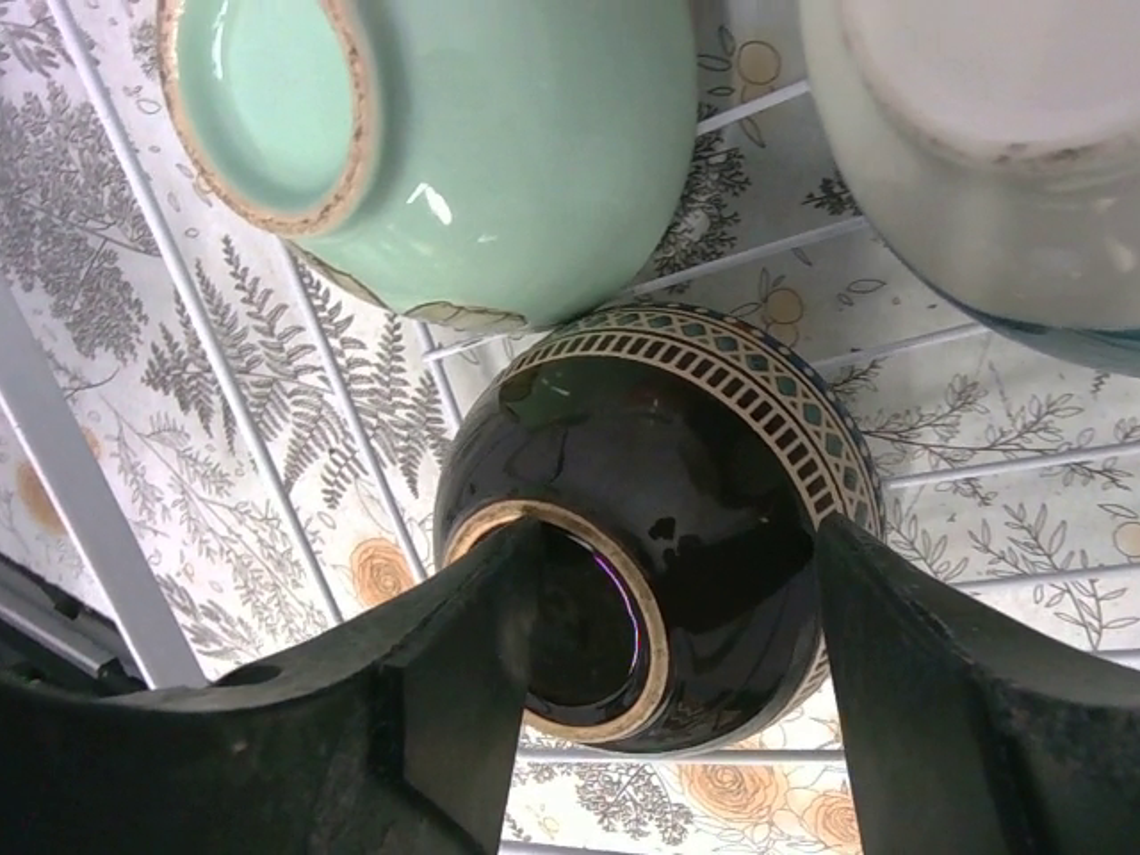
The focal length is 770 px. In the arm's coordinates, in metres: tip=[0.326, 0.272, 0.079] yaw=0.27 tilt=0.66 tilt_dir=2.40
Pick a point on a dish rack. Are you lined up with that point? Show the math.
Dish rack: at (45, 446)
Spot straight below the gripper: (679, 530)
Offset right in the image ≈ -0.119 m
Offset up in the image ≈ 0.016 m
Image right, in the arm's axes = (cos(yaw), sin(yaw)) = (cos(0.27), sin(0.27)) = (0.964, 0.267)
Image up, in the arm's axes = (-sin(yaw), cos(yaw)) = (-0.267, 0.964)
Move = offset right × image right + offset up × image up = -0.119 × (0.964, 0.267) + 0.016 × (-0.267, 0.964) = (-0.119, -0.016) m
Target = tip + move = (0.326, 0.272) + (-0.119, -0.016) = (0.207, 0.256) m
Length of the move = √((-0.119)² + (-0.016)²) = 0.120 m
Lined up (within 0.02 m)? 0.120 ≥ 0.02, so no
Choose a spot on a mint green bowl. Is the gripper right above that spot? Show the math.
Mint green bowl: at (447, 138)
Spot straight below the gripper: (679, 530)
Offset right in the image ≈ -0.042 m
Offset up in the image ≈ 0.073 m
Image right, in the arm's axes = (cos(yaw), sin(yaw)) = (cos(0.27), sin(0.27)) = (0.964, 0.267)
Image up, in the arm's axes = (-sin(yaw), cos(yaw)) = (-0.267, 0.964)
Move = offset right × image right + offset up × image up = -0.042 × (0.964, 0.267) + 0.073 × (-0.267, 0.964) = (-0.060, 0.059) m
Target = tip + move = (0.326, 0.272) + (-0.060, 0.059) = (0.266, 0.331) m
Length of the move = √((-0.060)² + 0.059²) = 0.084 m
Lined up (within 0.02 m)? 0.084 ≥ 0.02, so no
